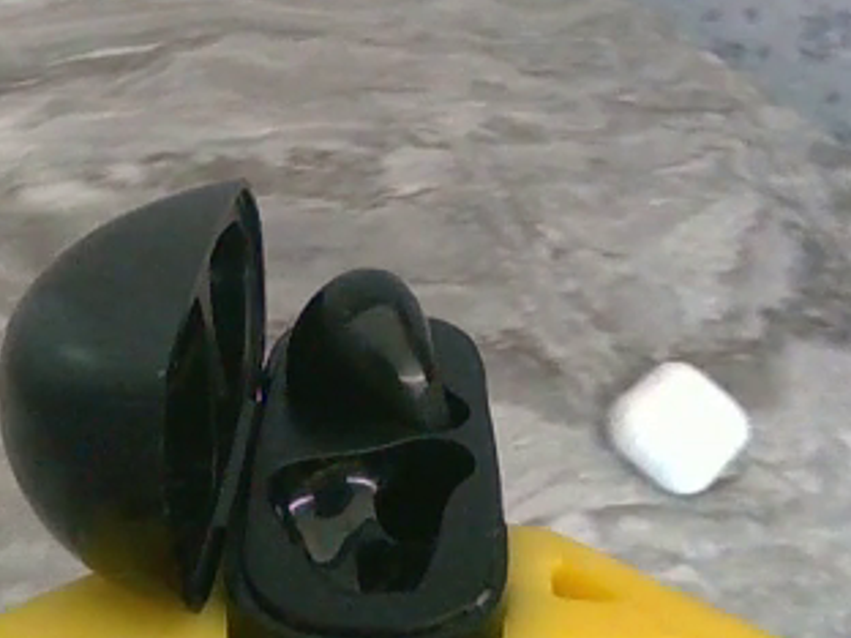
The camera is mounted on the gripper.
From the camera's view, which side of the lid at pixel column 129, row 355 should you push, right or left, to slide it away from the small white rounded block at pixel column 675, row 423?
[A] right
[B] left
A
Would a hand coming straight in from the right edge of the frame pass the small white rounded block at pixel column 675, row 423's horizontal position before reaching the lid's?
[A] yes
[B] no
A
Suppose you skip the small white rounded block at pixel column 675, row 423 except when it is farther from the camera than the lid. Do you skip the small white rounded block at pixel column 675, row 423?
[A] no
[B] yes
A
